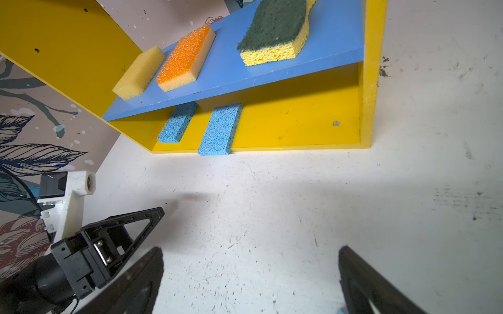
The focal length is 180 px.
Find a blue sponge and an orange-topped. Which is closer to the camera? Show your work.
Blue sponge: at (222, 124), depth: about 37.7 cm
Orange-topped: at (180, 70), depth: about 25.1 cm
Depths: 25.1 < 37.7
Closer to the camera: orange-topped
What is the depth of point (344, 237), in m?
0.208
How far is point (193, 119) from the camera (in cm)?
46.7
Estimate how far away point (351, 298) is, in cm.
8.3
